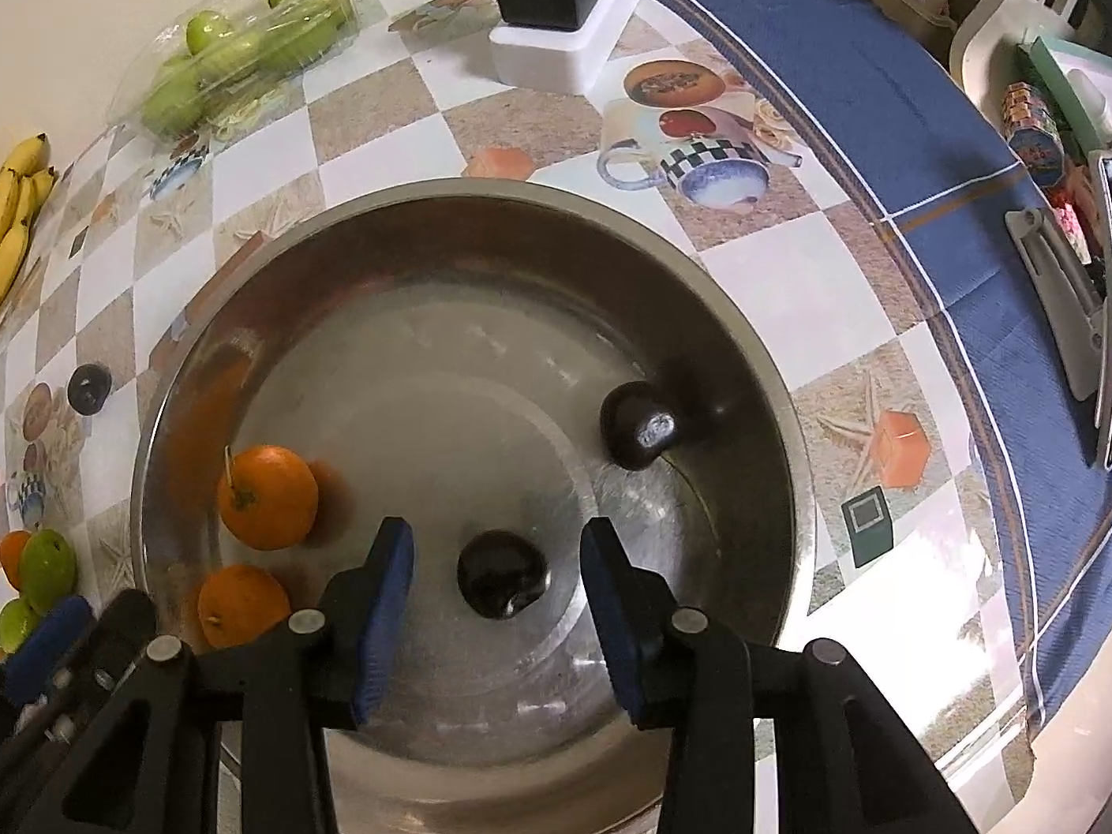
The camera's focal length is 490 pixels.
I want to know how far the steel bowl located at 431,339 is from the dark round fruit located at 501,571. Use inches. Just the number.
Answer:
3.4
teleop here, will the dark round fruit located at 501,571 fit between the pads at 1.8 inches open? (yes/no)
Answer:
Yes
